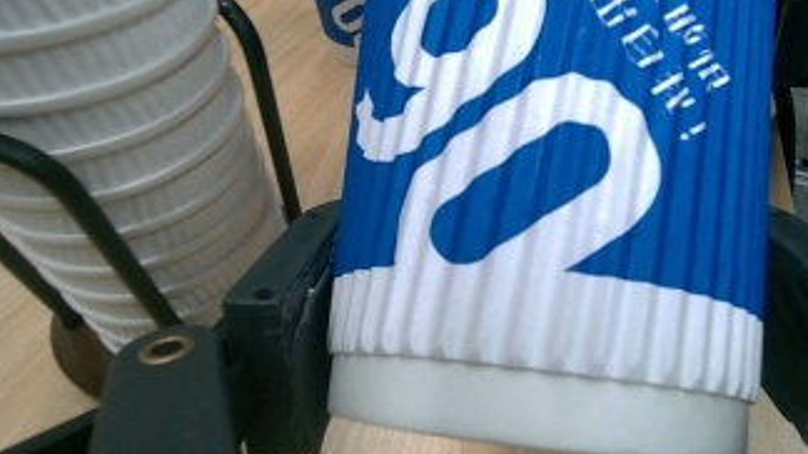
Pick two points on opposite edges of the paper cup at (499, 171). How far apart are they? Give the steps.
Physical span ≈ 5.5 cm
Edge pixels: (348, 165), (766, 184)
Span in pixels = √((766 − 348)² + (184 − 165)²) = 418 px
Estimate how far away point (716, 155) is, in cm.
6.4
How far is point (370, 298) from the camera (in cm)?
6.6
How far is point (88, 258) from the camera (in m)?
0.158
